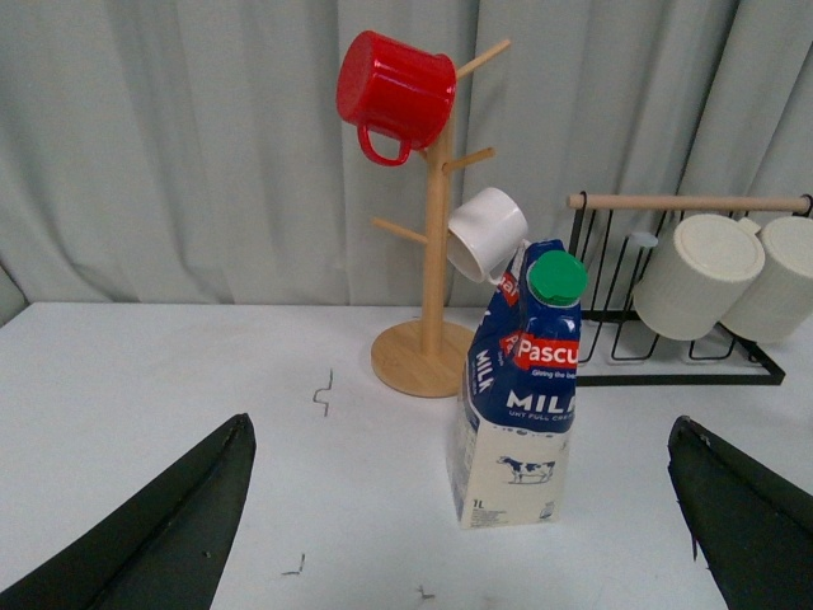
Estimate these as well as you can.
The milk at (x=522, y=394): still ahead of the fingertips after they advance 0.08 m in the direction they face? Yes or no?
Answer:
Yes
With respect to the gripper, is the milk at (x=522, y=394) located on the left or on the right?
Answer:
Right
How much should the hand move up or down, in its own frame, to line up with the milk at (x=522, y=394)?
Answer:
Down: 0.115 m
